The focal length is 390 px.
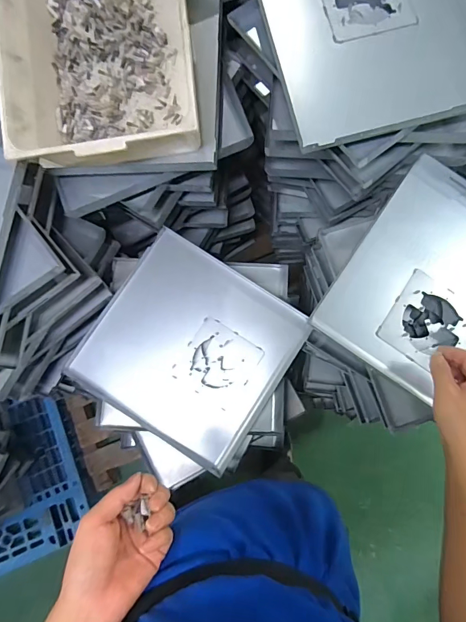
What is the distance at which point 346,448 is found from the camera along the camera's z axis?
49.05 inches

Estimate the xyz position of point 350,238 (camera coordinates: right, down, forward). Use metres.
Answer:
(0.195, -0.119, 0.615)

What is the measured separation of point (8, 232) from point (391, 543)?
52.91 inches

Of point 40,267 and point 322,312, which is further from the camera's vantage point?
point 40,267

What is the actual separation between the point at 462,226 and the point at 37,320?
0.71m

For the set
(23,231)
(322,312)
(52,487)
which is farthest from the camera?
(52,487)

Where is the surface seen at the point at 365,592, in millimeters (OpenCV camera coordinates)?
(415, 873, 1173)

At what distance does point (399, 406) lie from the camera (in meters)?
0.57

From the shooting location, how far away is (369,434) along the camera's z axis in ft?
4.07

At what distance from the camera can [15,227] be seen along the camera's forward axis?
1.977 ft

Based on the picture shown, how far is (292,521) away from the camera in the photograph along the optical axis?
47.7 cm

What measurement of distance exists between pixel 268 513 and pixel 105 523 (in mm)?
205

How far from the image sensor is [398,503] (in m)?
1.23

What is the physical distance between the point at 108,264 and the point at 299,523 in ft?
1.87

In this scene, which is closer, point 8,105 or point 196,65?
point 8,105

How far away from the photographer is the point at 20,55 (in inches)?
23.85

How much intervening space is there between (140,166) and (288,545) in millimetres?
589

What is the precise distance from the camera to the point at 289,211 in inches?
34.35

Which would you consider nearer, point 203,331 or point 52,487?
point 203,331

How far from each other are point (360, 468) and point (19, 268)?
1144 mm

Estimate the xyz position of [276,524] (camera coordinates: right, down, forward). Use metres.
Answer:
(0.055, 0.260, 0.471)

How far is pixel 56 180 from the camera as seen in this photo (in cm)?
68.5

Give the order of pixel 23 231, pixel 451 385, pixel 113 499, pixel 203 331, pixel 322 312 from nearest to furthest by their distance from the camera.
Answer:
pixel 113 499, pixel 451 385, pixel 322 312, pixel 23 231, pixel 203 331
